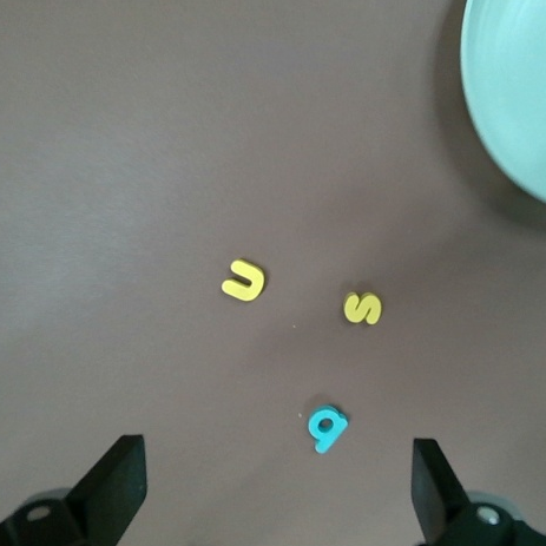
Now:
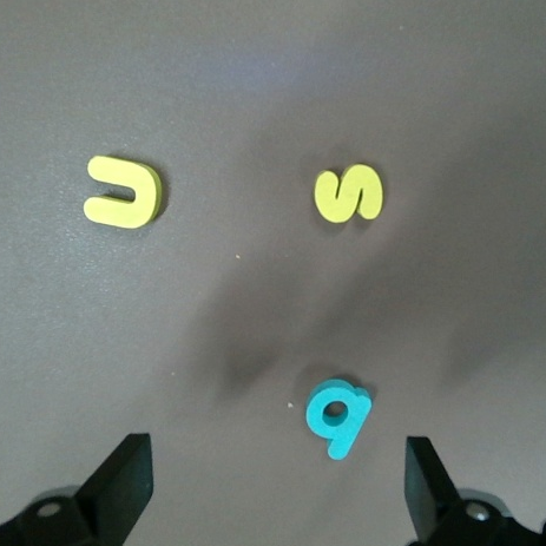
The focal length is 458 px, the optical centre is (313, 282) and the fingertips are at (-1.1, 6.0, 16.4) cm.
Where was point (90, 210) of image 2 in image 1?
[225, 286]
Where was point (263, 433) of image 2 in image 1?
[279, 428]
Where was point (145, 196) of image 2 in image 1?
[256, 285]
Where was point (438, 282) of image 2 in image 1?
[401, 363]
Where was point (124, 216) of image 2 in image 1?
[242, 293]
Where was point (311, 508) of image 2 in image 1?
[296, 480]
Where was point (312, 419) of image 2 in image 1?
[311, 425]
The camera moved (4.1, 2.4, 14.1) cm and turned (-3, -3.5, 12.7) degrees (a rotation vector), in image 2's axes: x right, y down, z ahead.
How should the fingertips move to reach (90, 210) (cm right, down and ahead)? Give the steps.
In image 1: (225, 286)
Lens distortion: small
Corrected for the turn = (225, 286) rotated by (3, 3.5, -12.7) degrees = (254, 278)
Disparity in x = 254 - 90 = 164 px
Pixels from centre = 254 - 313 = -59 px
Depth = (focal length * move right - pixels from centre * move ahead) / disparity = (458 * 4.1 - (-59) * 14.1) / 164 = (1877.8 - (-831.9)) / 164 = 2709.7 / 164 = 16.5 cm
Right of the camera = (x - centre x) * depth / focal length = (90 - 313) * 16.5 / 458 = -8.0 cm
Down from the camera = (y - centre y) * depth / focal length = (210 - 282) * 16.5 / 458 = -2.6 cm
From the fingertips = (right, down, depth) - fingertips = (-8.0, -2.6, 16.5) - (-1.1, 6.0, 16.4) = (-6.9, -8.6, 0.1) cm
Between the fingers? no
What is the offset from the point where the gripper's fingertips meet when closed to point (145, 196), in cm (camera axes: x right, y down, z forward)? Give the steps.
In image 1: (256, 285)
Lens distortion: small
Corrected for the turn = (256, 285) rotated by (3, 3.5, -12.7) degrees = (283, 271)
Disparity in x = 283 - 145 = 138 px
Pixels from centre = 283 - 313 = -30 px
Depth = (focal length * move right - pixels from centre * move ahead) / disparity = (458 * 4.1 - (-30) * 14.1) / 138 = (1877.8 - (-423)) / 138 = 2300.8 / 138 = 16.7 cm
Right of the camera = (x - centre x) * depth / focal length = (145 - 313) * 16.7 / 458 = -6.1 cm
Down from the camera = (y - centre y) * depth / focal length = (196 - 282) * 16.7 / 458 = -3.1 cm
From the fingertips = (right, down, depth) - fingertips = (-6.1, -3.1, 16.7) - (-1.1, 6.0, 16.4) = (-5.0, -9.1, 0.3) cm
Between the fingers? no
